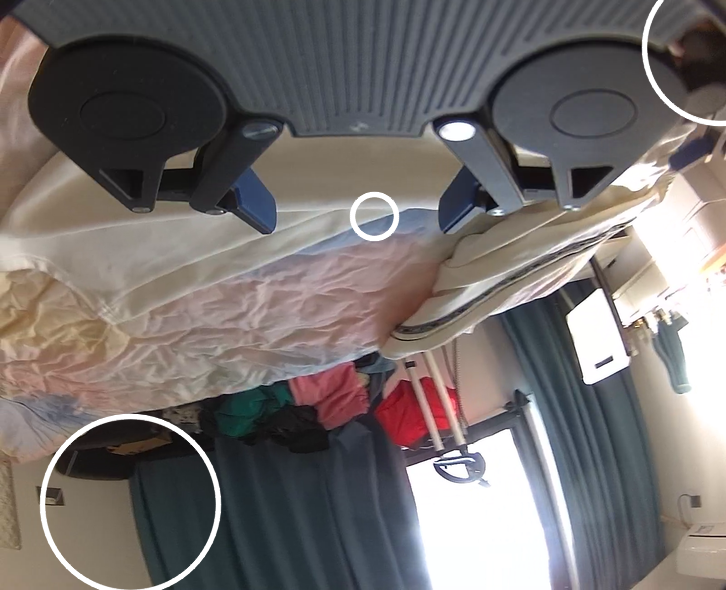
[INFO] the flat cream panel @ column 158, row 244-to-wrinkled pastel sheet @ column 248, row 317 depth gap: 0.2 m
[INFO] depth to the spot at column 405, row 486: 1.4 m
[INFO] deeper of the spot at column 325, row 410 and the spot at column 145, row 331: the spot at column 325, row 410
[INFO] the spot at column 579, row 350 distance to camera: 1.3 m
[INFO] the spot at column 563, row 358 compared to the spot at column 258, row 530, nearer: the spot at column 258, row 530
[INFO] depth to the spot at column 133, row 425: 1.0 m
